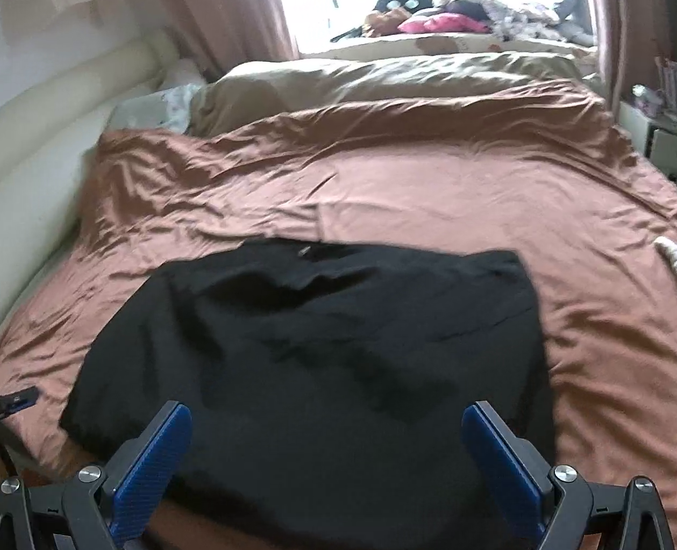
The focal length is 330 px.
1. Check which of pixel (271,35) and pixel (604,426) is farther from the camera.
pixel (271,35)
2. Check which of pixel (176,51) and pixel (123,214) is farther from the camera.
pixel (176,51)
3. Check which of pixel (92,108) and pixel (506,43) is farther from the camera.
pixel (506,43)
4. Not the pixel distance, the real one: how far is pixel (271,35) from pixel (506,43)?
43.2 inches
5. how far between pixel (604,426) and pixel (512,466)
11.6 inches
6. What's the depth of pixel (512,466) in this frame?
2.9 inches
7. Find the real distance, not the image one, between pixel (123,214) and pixel (176,51).
43.5 inches
